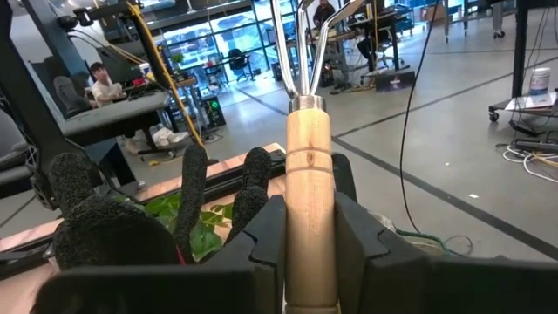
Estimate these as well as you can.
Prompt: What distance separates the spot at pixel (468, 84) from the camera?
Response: Around 324.8 cm.

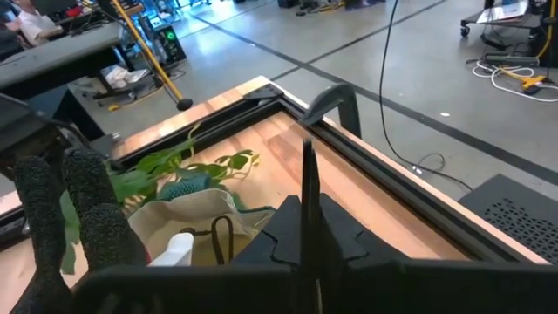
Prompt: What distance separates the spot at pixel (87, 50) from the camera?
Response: Around 75.1 cm.

